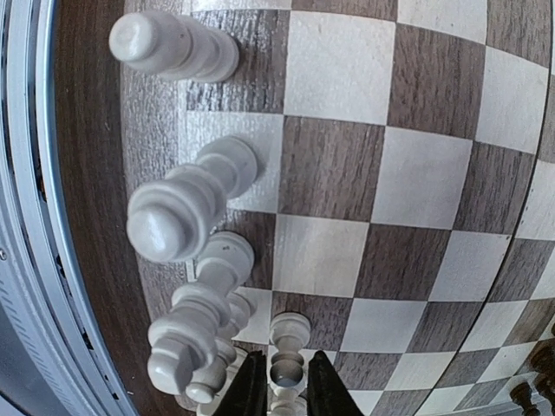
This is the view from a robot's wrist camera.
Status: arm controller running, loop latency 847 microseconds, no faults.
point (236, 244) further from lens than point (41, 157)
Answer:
nope
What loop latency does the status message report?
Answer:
847 microseconds
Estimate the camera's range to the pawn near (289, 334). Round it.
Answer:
10 cm
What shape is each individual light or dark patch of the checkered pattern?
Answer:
Square
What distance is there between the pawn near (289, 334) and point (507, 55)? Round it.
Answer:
12 cm
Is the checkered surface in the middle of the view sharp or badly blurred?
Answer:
Fairly sharp
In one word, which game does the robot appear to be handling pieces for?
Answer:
Chess
